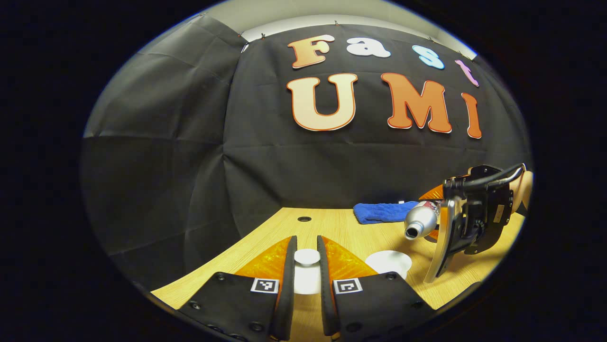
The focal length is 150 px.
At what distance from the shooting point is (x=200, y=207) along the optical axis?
1.629 ft

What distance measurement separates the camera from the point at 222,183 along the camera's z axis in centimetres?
65.2

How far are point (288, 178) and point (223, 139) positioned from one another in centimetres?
39.4

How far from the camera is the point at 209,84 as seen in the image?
47.6 centimetres

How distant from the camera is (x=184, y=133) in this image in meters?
0.411

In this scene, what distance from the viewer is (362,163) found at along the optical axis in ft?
2.065

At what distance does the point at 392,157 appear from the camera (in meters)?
0.581

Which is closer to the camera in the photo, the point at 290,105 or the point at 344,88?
the point at 344,88

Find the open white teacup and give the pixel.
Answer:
(389, 261)

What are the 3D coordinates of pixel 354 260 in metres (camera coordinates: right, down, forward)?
(0.036, 0.070, 0.088)

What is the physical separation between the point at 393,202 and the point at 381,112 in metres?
0.470

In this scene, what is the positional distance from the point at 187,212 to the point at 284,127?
586mm

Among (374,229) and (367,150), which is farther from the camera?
(367,150)

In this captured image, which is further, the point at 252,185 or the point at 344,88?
the point at 252,185

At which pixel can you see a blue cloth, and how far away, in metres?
(380, 211), 0.549 metres

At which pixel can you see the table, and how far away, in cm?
[341, 228], 49.4 cm

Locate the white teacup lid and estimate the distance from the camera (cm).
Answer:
(307,256), 9.8 cm

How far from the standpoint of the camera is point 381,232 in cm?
41.2

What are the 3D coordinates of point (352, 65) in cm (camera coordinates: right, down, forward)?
(23.4, -59.1, 52.4)

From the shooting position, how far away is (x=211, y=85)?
1.613 ft

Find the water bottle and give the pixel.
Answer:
(421, 220)

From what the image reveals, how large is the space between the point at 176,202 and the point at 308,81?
809mm
